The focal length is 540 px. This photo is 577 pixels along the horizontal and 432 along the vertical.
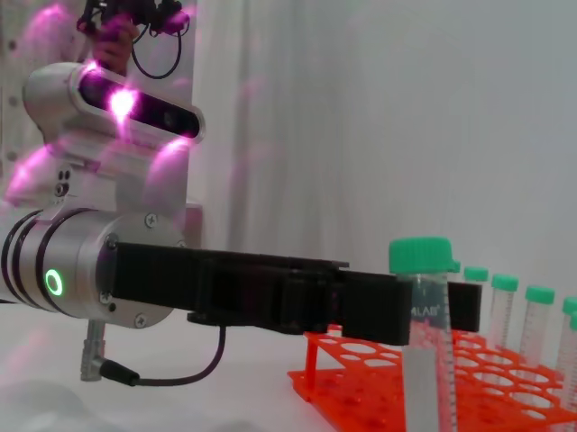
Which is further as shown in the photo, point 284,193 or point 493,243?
point 284,193

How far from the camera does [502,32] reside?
2.332 feet

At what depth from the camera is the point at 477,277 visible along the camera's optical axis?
54.9cm

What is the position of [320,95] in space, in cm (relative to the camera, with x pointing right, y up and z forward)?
(5.3, 25.1, 112.5)

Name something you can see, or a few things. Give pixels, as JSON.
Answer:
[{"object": "tube", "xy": [425, 332]}]

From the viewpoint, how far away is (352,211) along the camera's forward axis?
100.8 cm

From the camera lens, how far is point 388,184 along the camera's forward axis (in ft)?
3.00

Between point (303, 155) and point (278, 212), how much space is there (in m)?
0.16

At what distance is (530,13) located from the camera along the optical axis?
2.196 ft

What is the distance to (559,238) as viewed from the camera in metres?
0.62

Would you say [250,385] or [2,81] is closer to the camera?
[250,385]

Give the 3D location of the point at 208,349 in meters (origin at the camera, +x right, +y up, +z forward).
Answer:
(-0.094, -0.146, 0.601)

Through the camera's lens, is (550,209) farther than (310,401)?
Yes

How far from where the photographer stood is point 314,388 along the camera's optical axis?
1.518 feet

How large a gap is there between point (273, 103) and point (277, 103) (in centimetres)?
2.0

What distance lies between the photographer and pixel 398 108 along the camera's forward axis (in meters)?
0.90

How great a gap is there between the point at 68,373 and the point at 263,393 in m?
0.17

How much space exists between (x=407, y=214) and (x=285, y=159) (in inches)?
17.54
